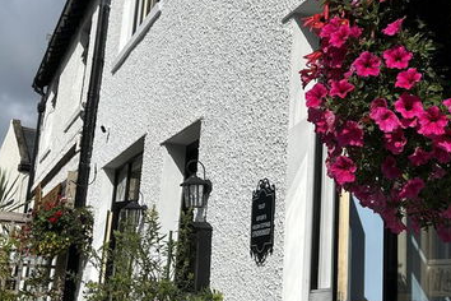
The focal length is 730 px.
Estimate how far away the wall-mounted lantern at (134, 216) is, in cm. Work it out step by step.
Edge pixels: (133, 200), (133, 231)
Physical size ≈ 27.6 cm
Size in the image = 231 - 200 = 31 px
Distance = focal length · physical size / size in the image = 730 · 27.6 / 31 = 649.9 cm
